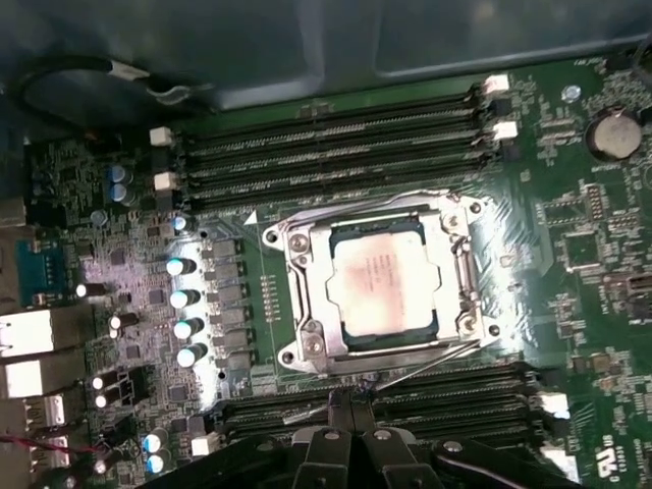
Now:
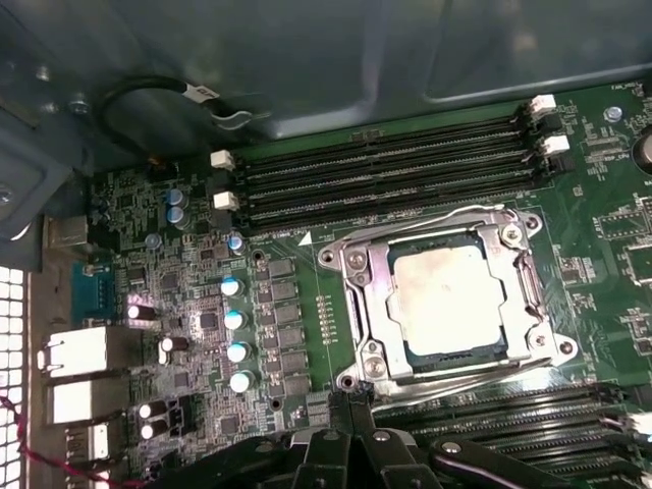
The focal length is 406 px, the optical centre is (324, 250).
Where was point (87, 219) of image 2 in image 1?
[24, 201]
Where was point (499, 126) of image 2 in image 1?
[452, 105]
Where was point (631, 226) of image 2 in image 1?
[572, 213]
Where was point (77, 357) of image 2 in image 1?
[25, 338]
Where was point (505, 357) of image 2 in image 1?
[435, 338]
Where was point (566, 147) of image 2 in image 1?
[514, 134]
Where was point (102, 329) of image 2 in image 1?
[47, 312]
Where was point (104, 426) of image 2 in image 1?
[59, 397]
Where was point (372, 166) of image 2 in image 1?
[319, 144]
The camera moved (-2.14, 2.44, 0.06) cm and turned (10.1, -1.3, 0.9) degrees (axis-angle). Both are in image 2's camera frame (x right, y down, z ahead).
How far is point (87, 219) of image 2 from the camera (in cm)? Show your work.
In image 1: (24, 201)
Lens distortion: small
Corrected for the turn = (24, 201) rotated by (-10.1, 1.3, -0.9) degrees = (39, 278)
Disparity in y = 278 − 219 = 59 px
Pixels from centre = 278 − 250 = 28 px
Depth = (focal length × move down − pixels from centre × move ahead) ÷ disparity = (406 × 2.44 − 28 × 0.06) ÷ 59 = (990.64 − 1.68) ÷ 59 = 988.96 ÷ 59 = 16.8 cm
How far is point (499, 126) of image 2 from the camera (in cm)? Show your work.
In image 1: (452, 105)
Lens distortion: small
Corrected for the turn = (452, 105) rotated by (-10.1, 1.3, -0.9) degrees = (454, 179)
Disparity in y = 179 − 126 = 53 px
Pixels from centre = 179 − 250 = -71 px
Depth = (focal length × move down − pixels from centre × move ahead) ÷ disparity = (406 × 2.44 − (-71) × 0.06) ÷ 53 = (990.64 − (-4.26)) ÷ 53 = 994.9 ÷ 53 = 18.8 cm
